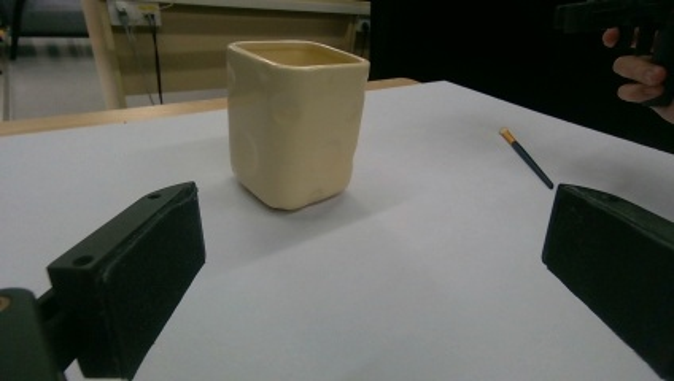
If the robot kept only the left half of the image, would the pencil at (526,159) still be visible?
No

If the cup at (294,123) should be pushed toward the pencil at (526,159), do the fingers go on its left or right side in the camera image?
Left

If the cup at (294,123) and the pencil at (526,159) were slid sideways until both sat on one line of sight from the camera, which would be hidden behind the other, the cup at (294,123) or the pencil at (526,159)?
The pencil

Is `depth(the cup at (294,123)) - depth(the pencil at (526,159))` positive or negative?
Negative

